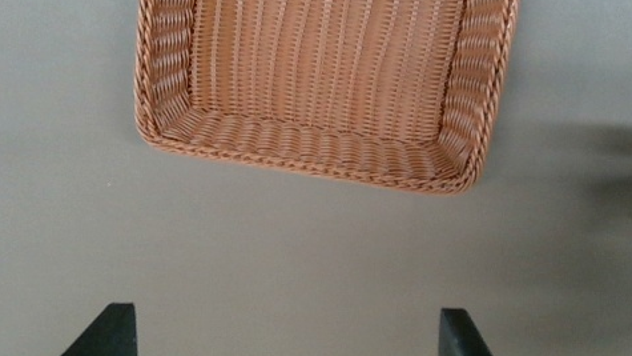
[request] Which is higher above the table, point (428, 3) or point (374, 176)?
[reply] point (374, 176)
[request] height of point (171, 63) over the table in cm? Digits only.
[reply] 2.3
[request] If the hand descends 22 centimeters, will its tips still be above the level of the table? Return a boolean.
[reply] True.
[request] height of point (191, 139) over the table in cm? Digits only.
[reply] 4.3
